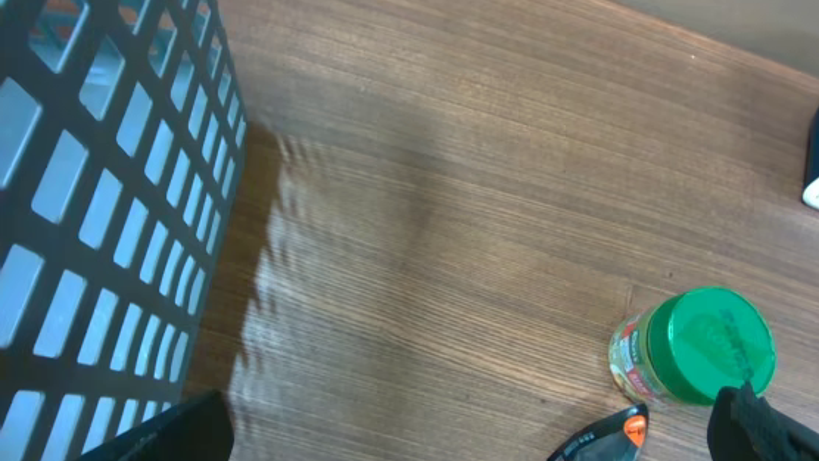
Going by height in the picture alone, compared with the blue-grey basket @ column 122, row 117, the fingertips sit lower.
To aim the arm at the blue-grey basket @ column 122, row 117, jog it 0.123 m to the left and 0.039 m up.
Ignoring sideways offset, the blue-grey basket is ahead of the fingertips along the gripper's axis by 0.100 m.
